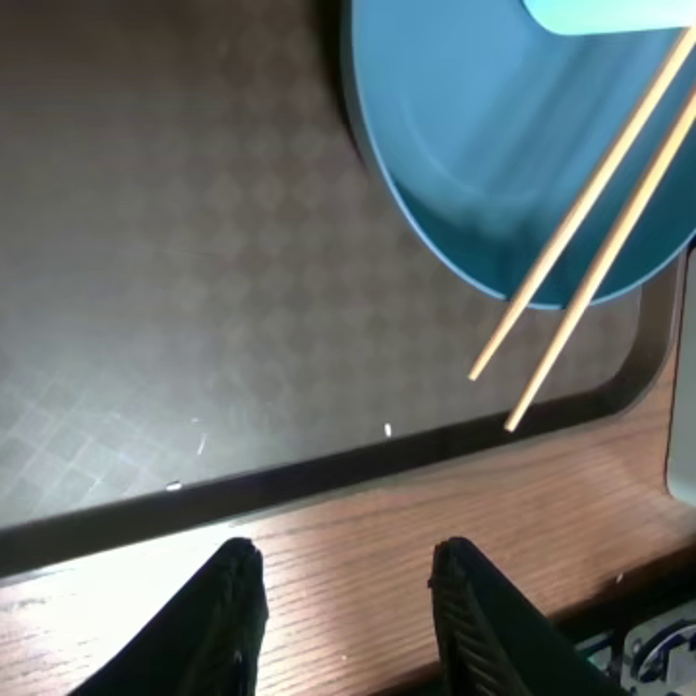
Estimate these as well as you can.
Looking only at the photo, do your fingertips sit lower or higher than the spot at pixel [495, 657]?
higher

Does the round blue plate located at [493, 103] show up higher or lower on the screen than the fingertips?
higher

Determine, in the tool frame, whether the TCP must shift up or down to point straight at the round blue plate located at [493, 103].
up

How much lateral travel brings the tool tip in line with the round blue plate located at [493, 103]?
right 6.7 cm

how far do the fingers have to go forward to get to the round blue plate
22.2 cm

